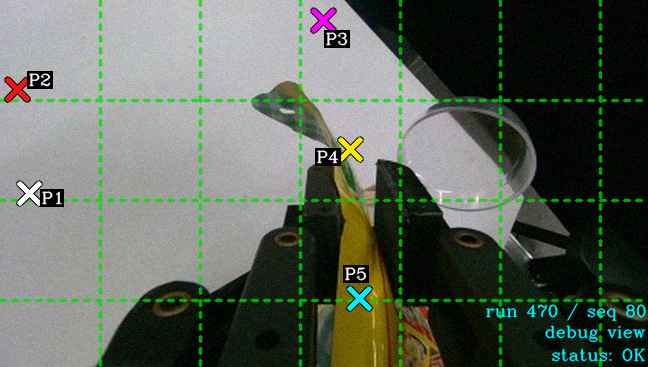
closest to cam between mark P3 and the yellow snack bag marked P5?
The yellow snack bag marked P5.
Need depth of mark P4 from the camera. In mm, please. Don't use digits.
Three hundred fifty-six millimetres.
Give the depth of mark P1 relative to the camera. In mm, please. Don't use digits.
Two hundred twenty-two millimetres.
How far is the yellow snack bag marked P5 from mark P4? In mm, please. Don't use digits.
Two hundred eighty-five millimetres.
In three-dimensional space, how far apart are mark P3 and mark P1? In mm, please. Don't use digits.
Three hundred thirty-six millimetres.
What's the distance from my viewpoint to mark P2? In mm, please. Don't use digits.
Two hundred thirty-eight millimetres.
